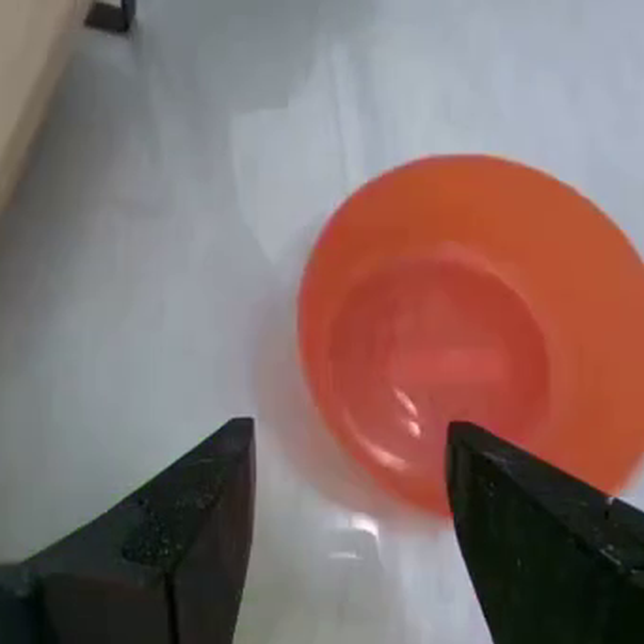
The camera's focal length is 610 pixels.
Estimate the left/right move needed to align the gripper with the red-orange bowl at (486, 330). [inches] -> 2.4 right
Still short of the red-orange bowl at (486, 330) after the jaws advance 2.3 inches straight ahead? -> Yes
